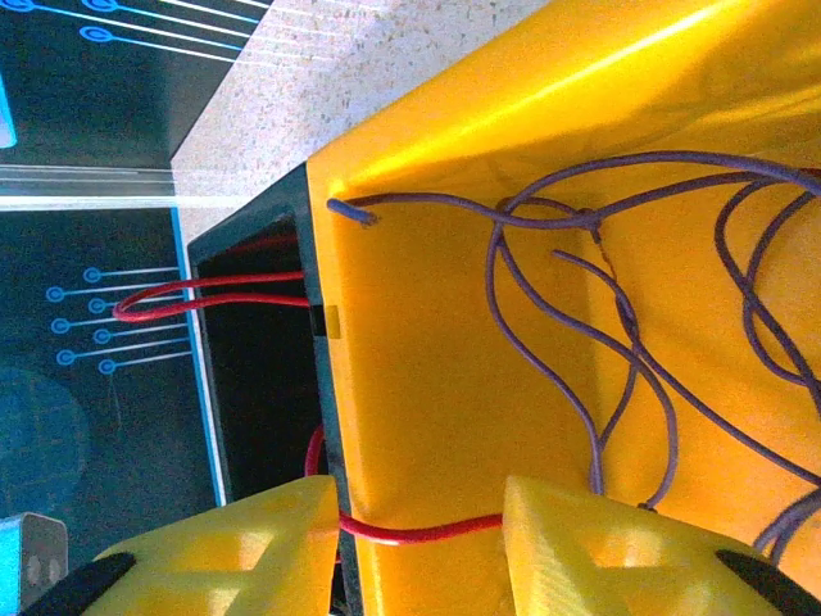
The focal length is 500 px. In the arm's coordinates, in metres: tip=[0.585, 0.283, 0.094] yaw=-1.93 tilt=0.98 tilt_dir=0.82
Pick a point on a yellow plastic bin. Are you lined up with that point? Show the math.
Yellow plastic bin: pixel (445, 413)
Where the gripper would land if it went straight down: (630, 420)
Gap right in the picture ≈ -0.011 m
Gap up in the picture ≈ 0.010 m
Picture right, in the arm's axes = (cos(yaw), sin(yaw)) = (cos(-1.93), sin(-1.93)) = (-0.352, -0.936)
Picture up, in the arm's axes = (-sin(yaw), cos(yaw)) = (0.936, -0.352)
Move = gap right × picture right + gap up × picture up = -0.011 × (-0.352, -0.936) + 0.010 × (0.936, -0.352) = (0.013, 0.007) m
New position = tip + move = (0.585, 0.283) + (0.013, 0.007) = (0.598, 0.290) m
Length of the move = √(0.013² + 0.007²) = 0.015 m
Lined up (within 0.02 m)? 0.015 < 0.02, so yes
